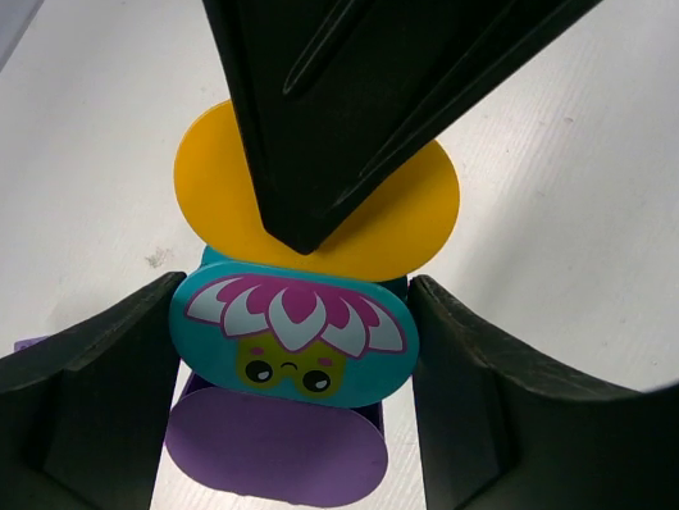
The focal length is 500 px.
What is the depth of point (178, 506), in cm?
33.6
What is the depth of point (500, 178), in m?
0.324
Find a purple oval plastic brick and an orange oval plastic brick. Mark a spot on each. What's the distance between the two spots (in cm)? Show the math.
Purple oval plastic brick: pixel (277, 463), depth ≈ 13.0 cm
Orange oval plastic brick: pixel (418, 219), depth ≈ 11.0 cm
Offset across the image ≈ 7.1 cm
Depth offset = 13.0 - 11.0 = 2.0 cm
Straight-line distance = sqrt(offset across the image^2 + depth offset^2) = sqrt(7.1^2 + 2.0^2) = 7.4 cm
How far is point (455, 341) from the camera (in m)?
0.094
